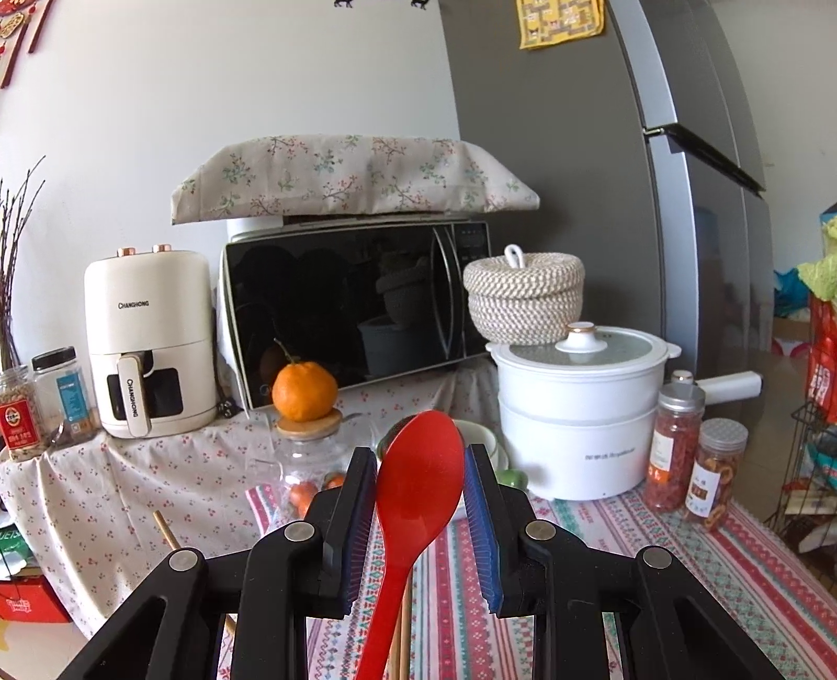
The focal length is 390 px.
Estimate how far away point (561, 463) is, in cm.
41.6
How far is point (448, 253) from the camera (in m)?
0.640
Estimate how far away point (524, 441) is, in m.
0.447
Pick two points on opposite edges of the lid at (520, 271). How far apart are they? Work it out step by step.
True size ≈ 16.0 cm
Edge pixels: (464, 270), (584, 273)
Apparent size = sqrt((584 - 464)^2 + (273 - 270)^2) = 120 px
